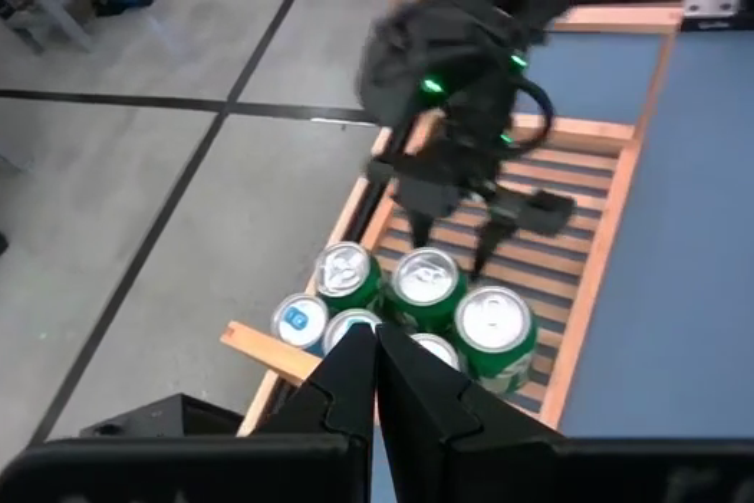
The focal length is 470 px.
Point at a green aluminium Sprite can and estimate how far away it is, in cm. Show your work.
Position in the image: (494, 321)
Opposite edges: (455, 339), (536, 339)
Apparent span = 536 - 455 = 81 px
Real span: about 5.9 cm
Depth = focal length * real span / apparent span = 470 * 5.9 / 81 = 34.2 cm
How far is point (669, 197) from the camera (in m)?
0.474
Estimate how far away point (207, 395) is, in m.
1.477
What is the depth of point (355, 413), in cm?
6.5
